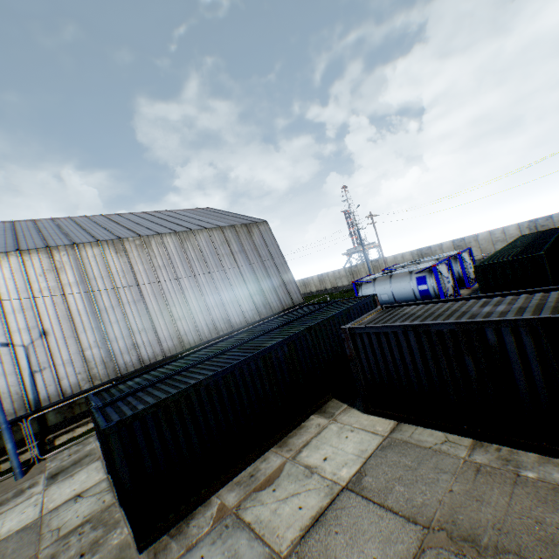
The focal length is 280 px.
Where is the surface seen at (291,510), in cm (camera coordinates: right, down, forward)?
(27, 530, 642)

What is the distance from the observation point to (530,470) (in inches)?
224

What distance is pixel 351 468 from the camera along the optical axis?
714 cm

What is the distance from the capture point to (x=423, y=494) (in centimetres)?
584

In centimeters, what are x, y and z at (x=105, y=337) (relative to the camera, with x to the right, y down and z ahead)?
(-1136, 379, 1822)

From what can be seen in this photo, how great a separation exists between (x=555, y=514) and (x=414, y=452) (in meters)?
2.68

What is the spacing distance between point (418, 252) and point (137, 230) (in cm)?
3241

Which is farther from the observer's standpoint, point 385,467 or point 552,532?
point 385,467

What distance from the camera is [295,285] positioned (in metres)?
29.1

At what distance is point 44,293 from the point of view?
1742 centimetres

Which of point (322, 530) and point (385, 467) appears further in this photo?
point (385, 467)

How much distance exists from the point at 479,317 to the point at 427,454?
3.59 meters

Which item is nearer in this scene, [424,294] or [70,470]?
[70,470]

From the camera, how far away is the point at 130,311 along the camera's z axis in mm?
19641

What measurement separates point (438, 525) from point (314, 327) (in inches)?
266

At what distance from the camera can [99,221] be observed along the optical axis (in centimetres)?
2728

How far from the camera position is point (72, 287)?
1830 centimetres

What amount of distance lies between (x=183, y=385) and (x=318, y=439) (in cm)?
448

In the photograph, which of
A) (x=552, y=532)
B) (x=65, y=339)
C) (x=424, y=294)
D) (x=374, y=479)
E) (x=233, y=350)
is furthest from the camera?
(x=424, y=294)

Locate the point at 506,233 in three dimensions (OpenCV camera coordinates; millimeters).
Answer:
(23530, -4760, 29016)

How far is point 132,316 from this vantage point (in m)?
19.6

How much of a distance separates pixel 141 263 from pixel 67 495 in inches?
587

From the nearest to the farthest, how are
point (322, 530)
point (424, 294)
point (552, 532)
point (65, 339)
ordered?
1. point (552, 532)
2. point (322, 530)
3. point (65, 339)
4. point (424, 294)
